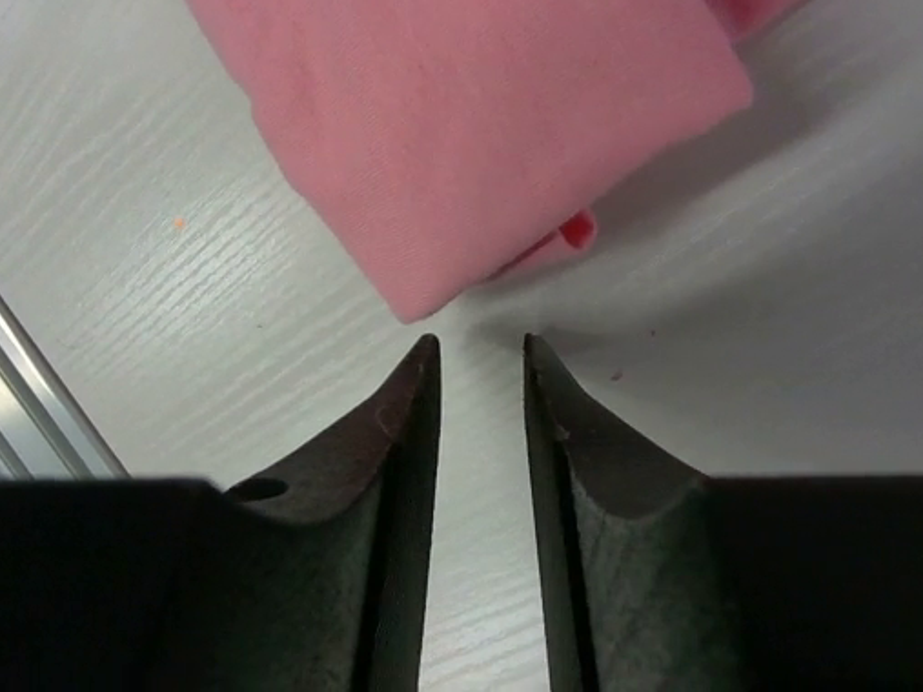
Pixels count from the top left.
### does the gripper's pointing line pass within 0.04m of the pink cloth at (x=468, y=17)
Yes or no?
No.

### Compute the distance along the gripper's forward axis from the finger tips to the pink cloth.
0.014m.

